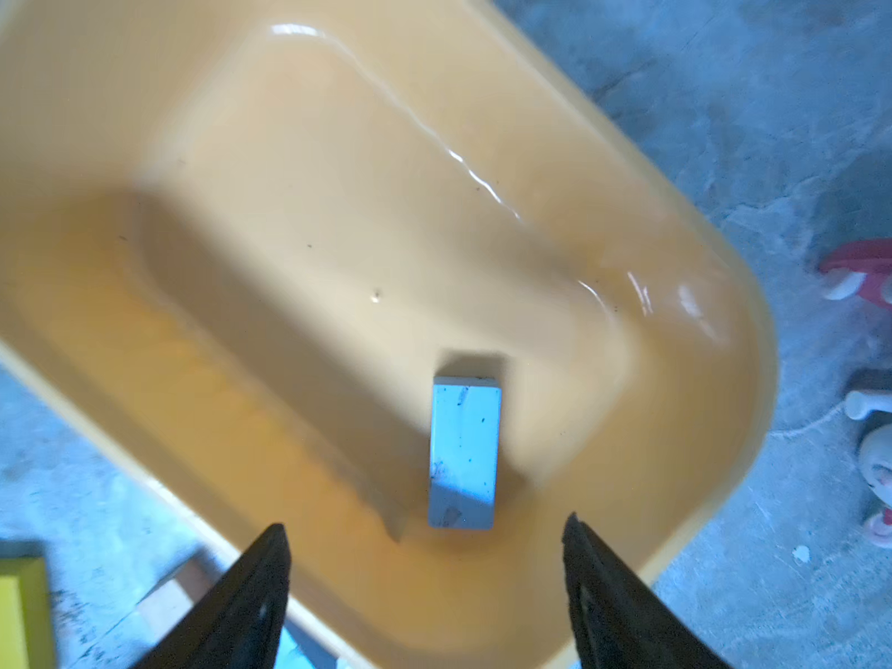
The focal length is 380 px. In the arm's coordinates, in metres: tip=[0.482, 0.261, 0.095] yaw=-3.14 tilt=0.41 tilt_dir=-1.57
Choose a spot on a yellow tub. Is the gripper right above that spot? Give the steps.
Yellow tub: pixel (48, 144)
Going straight down, the gripper lands at: (420, 440)
Gap right in the image ~ -0.136 m
Gap up in the image ~ 0.111 m
Image right, in the arm's axes = (cos(yaw), sin(yaw)) = (cos(-3.14), sin(-3.14)) = (-1.000, -0.002)
Image up, in the arm's axes = (-sin(yaw), cos(yaw)) = (0.002, -1.000)
Move = gap right * image right + gap up * image up = -0.136 * (-1.000, -0.002) + 0.111 * (0.002, -1.000) = (0.136, -0.111) m
Target = tip + move = (0.482, 0.261) + (0.136, -0.111) = (0.618, 0.150) m
Length of the move = sqrt(0.136**2 + (-0.111)**2) = 0.176 m
Lined up (within 0.02 m)? 0.176 >= 0.02, so no
